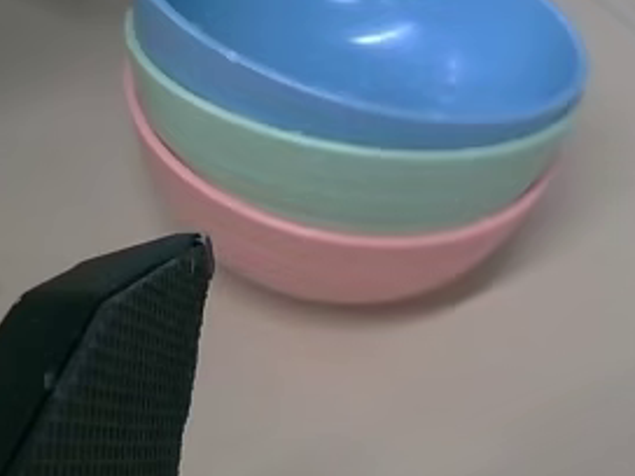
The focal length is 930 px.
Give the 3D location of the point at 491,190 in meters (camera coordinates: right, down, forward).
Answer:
(0.048, -0.013, 0.252)

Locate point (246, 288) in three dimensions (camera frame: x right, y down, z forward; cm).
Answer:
(-2.1, 1.5, 28.8)

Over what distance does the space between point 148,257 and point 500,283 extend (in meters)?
0.226

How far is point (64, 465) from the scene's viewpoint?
70 millimetres

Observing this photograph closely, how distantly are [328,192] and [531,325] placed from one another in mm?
95

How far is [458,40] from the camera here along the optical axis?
323 millimetres

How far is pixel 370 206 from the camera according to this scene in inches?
9.57

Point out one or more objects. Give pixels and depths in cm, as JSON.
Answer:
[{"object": "green bowl", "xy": [339, 171], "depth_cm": 23.5}, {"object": "pink bowl", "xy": [344, 255], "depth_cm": 25.4}]

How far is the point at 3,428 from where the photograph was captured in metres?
0.067

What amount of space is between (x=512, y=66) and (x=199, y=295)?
231mm

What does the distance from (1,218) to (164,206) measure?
0.159 feet

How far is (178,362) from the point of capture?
0.096 meters

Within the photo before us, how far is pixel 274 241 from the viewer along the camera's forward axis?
255 mm

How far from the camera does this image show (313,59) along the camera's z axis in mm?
328

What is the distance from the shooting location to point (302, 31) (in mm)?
328
